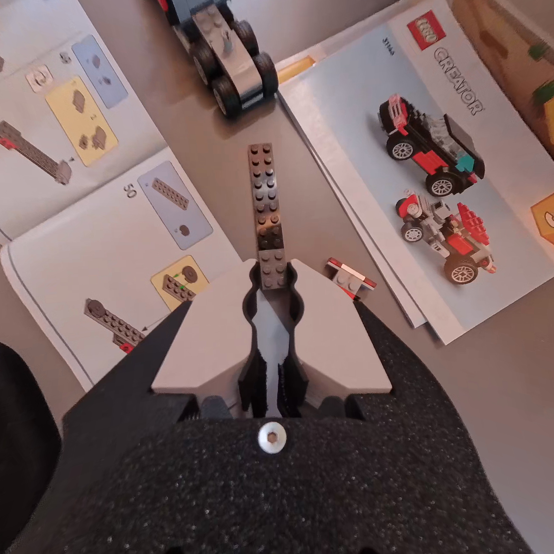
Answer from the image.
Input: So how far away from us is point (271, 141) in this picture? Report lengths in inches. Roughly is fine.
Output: 6 in
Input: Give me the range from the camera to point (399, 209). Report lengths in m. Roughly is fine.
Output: 0.15 m
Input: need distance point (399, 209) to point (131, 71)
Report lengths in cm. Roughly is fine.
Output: 20 cm
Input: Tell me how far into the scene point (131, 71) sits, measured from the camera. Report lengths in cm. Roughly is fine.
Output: 16 cm
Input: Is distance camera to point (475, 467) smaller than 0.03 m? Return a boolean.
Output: False
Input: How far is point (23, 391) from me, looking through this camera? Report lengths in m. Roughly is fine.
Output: 0.14 m
